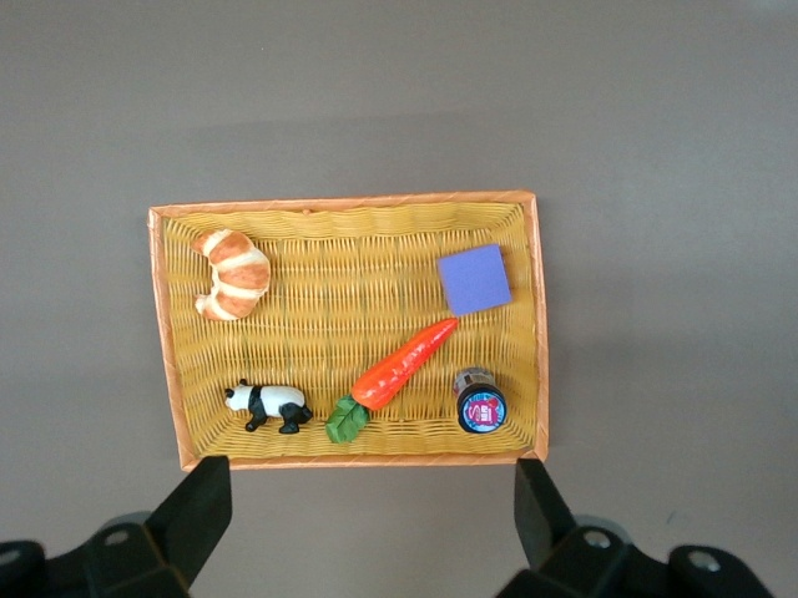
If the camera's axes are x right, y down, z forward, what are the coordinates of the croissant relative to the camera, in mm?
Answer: [-170, -41, 505]
